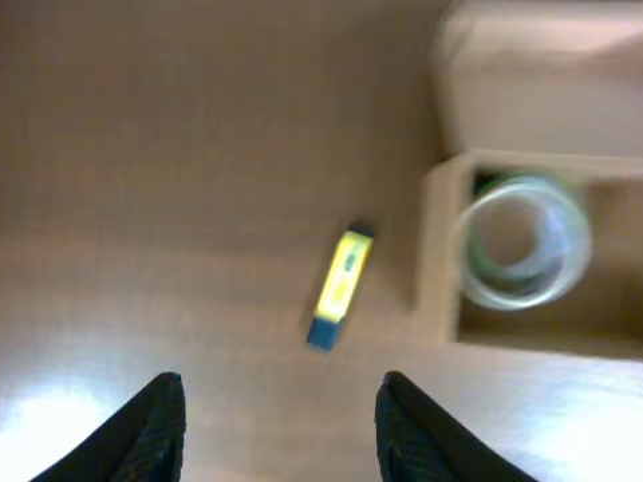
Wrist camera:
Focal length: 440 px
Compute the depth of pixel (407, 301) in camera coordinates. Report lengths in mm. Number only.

403

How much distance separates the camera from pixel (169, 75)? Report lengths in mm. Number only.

395

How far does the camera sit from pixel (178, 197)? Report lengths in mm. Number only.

402

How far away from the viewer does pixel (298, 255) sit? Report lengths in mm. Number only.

403

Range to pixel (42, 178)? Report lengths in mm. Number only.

405

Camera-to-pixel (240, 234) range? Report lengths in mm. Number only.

403

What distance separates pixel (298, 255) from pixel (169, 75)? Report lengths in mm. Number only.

206

